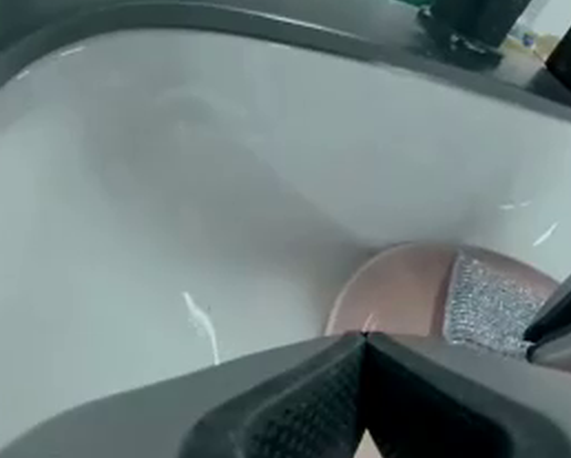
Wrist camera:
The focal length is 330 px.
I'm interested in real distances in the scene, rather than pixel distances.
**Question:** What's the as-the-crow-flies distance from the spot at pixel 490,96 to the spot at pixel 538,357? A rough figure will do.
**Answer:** 17 cm

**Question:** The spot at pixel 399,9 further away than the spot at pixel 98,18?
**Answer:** Yes

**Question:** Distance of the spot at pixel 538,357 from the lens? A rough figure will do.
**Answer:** 16 cm

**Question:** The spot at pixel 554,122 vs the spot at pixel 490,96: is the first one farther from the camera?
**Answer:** Yes

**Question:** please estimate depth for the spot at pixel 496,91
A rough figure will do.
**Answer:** 16 cm

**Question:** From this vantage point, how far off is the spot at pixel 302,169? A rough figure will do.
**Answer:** 17 cm

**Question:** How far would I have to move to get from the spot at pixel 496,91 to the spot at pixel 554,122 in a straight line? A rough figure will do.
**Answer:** 8 cm

